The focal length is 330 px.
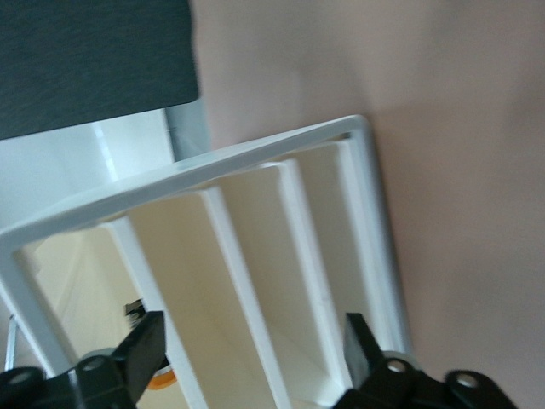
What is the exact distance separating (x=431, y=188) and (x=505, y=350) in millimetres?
140

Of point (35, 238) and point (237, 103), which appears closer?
point (35, 238)

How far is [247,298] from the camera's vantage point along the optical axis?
270 mm

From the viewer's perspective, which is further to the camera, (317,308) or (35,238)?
(317,308)

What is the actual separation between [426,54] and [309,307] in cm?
23.8

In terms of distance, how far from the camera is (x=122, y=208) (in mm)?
210

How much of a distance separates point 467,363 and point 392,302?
0.081m

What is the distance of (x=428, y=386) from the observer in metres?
0.104

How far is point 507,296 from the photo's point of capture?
0.242 m

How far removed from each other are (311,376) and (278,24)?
1.288ft

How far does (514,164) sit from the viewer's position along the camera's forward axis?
0.686 ft

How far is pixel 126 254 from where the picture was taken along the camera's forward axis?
0.702ft

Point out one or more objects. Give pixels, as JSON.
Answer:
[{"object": "drawer fronts", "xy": [255, 264]}]

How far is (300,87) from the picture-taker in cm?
37.6

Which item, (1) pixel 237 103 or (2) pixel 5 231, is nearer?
(2) pixel 5 231

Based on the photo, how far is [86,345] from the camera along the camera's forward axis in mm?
274

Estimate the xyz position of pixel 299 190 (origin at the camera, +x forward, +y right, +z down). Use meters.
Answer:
(0.279, 0.020, -0.015)

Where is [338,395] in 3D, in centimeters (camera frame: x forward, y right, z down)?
(32.7, 6.3, 18.7)
